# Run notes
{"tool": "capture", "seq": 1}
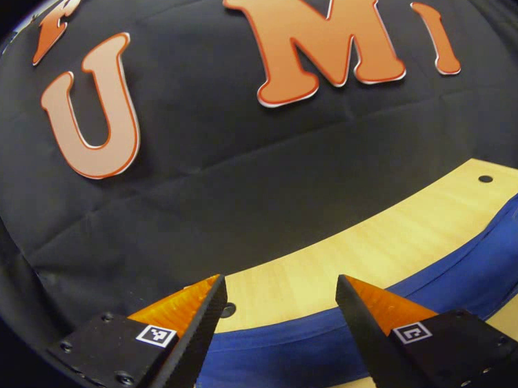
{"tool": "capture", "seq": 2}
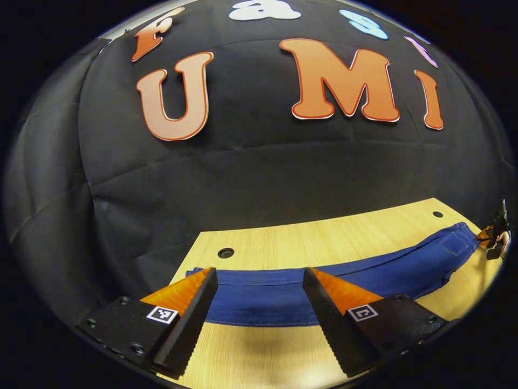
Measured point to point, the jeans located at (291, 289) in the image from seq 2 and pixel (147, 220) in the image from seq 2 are 65.8cm apart.
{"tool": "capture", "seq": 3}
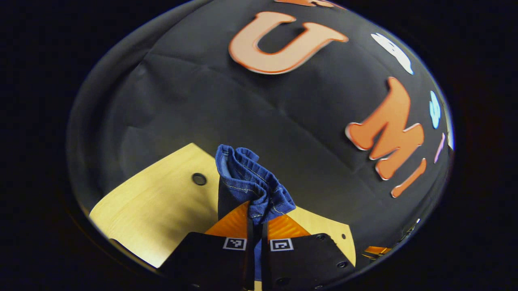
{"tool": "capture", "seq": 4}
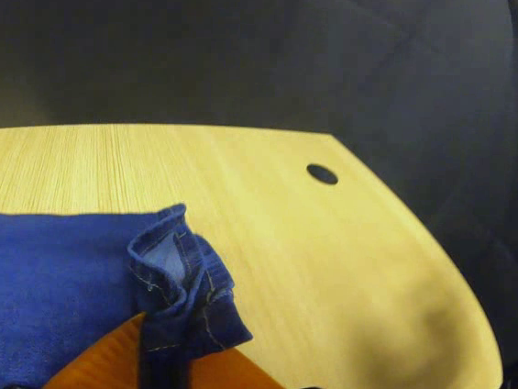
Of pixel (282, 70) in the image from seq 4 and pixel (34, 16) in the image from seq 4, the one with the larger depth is pixel (282, 70) in the image from seq 4.
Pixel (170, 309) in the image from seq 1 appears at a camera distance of 10.0cm.
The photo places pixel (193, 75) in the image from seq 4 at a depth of 42.5cm.
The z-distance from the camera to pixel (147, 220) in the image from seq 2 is 65.0cm.
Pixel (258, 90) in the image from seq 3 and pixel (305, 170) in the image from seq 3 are 40.1cm apart.
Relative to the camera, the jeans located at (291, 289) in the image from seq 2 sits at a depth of 37.5cm.
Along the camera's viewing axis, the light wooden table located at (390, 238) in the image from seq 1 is 51.0cm out.
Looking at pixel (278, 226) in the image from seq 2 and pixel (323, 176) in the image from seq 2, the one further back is pixel (278, 226) in the image from seq 2.
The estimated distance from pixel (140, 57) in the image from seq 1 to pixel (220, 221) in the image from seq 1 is 46.2cm.
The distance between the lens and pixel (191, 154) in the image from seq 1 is 44.0cm.
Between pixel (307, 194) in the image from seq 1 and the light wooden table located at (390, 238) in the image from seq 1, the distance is 26.9cm.
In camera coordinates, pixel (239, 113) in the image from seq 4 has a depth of 52.1cm.
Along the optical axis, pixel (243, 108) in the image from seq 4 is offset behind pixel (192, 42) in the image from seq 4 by 14.5cm.
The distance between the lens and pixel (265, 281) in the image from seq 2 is 42.0cm.
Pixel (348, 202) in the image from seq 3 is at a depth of 51.6cm.
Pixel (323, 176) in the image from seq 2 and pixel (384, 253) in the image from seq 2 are 36.1cm apart.
